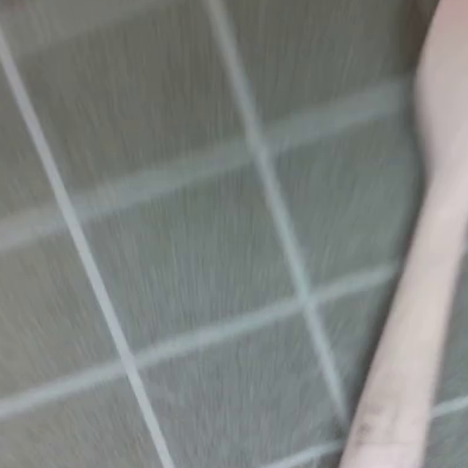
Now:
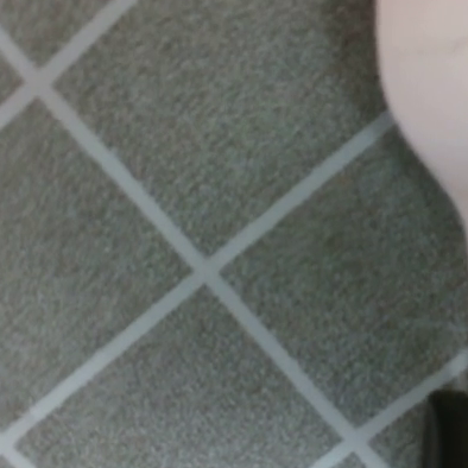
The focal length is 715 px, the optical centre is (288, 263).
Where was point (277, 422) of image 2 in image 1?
[238, 263]
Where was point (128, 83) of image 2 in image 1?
[232, 2]
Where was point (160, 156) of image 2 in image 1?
[233, 57]
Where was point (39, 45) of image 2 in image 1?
out of view
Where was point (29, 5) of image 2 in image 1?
out of view
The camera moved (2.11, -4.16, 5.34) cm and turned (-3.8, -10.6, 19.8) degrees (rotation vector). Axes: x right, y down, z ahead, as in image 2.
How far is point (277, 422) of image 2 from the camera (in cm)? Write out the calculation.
In image 1: (238, 263)
Lens distortion: small
Without the rotation = (238, 263) rotated by (3.8, 10.6, -19.8) degrees = (363, 210)
Disparity in y = 210 - 422 = -212 px
Pixels from centre = 210 - 263 = -53 px
Depth = (focal length · move down - pixels from centre · move ahead) / disparity = (715 · (-4.16) - (-53) · 5.34) / (-212) = (-2974.4 - (-283.02)) / (-212) = -2691.38 / (-212) = 12.7 cm
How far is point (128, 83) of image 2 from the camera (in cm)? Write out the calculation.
In image 1: (232, 2)
Lens distortion: small
Without the rotation = (232, 2) rotated by (3.8, 10.6, -19.8) degrees = (267, -37)
Disparity in x = 267 - 128 = 139 px
Pixels from centre = 267 - 288 = -21 px
Depth = (focal length · move right - pixels from centre · move ahead) / disparity = (715 · 2.11 - (-21) · 5.34) / 139 = (1508.65 - (-112.14)) / 139 = 1620.79 / 139 = 11.7 cm
